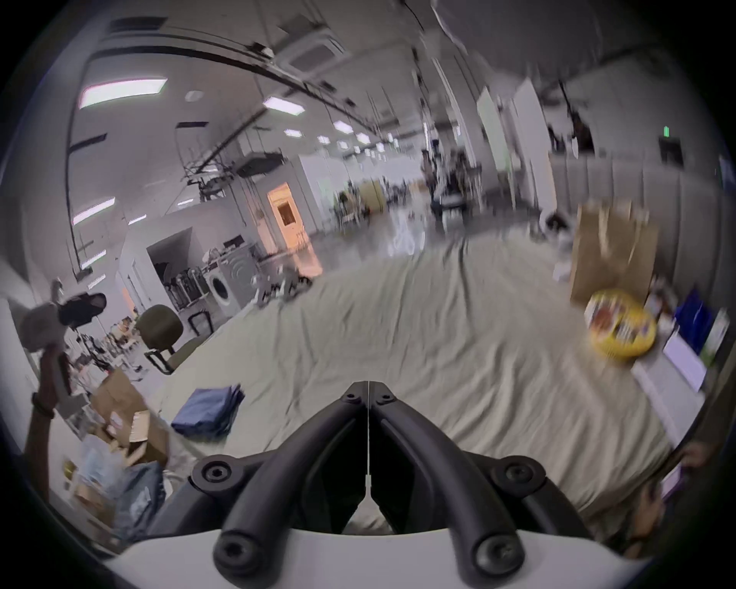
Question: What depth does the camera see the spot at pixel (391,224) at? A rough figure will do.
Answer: 200 in

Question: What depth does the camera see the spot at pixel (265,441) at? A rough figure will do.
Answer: 14 in

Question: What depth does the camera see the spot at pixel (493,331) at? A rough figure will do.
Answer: 18 in

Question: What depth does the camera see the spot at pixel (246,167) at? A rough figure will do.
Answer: 218 in

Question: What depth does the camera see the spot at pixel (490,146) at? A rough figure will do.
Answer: 128 in

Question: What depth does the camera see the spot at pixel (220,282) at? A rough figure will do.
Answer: 97 in

